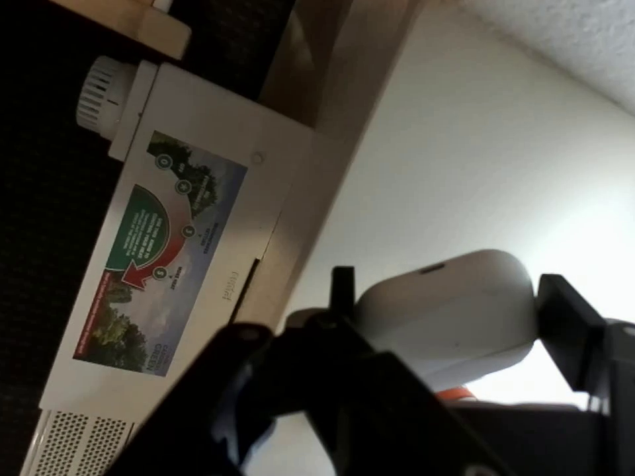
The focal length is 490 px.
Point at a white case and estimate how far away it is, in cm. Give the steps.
Position in the image: (448, 314)
Edges: (430, 265), (467, 382)
Size in the image = sqrt((467 - 430)^2 + (382 - 265)^2) = 123 px
Actual size ≈ 4.1 cm
Depth = focal length * actual size / size in the image = 490 * 4.1 / 123 = 16.3 cm
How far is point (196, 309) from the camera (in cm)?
42.7
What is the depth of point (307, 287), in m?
0.262
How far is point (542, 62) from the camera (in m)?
0.266
